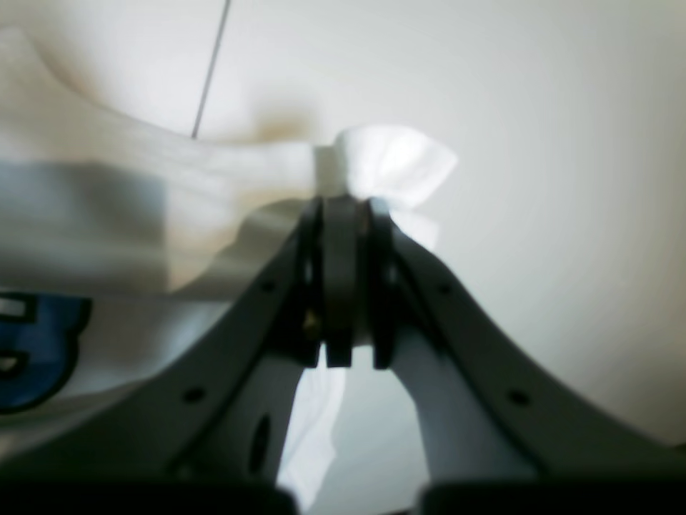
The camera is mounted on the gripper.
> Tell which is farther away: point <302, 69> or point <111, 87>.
point <302, 69>
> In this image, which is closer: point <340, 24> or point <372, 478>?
point <340, 24>
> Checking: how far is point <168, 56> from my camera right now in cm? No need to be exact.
15
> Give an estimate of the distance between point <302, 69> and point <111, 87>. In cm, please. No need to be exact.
7
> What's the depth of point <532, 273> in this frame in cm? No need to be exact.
31
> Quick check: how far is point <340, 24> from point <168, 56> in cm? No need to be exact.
7
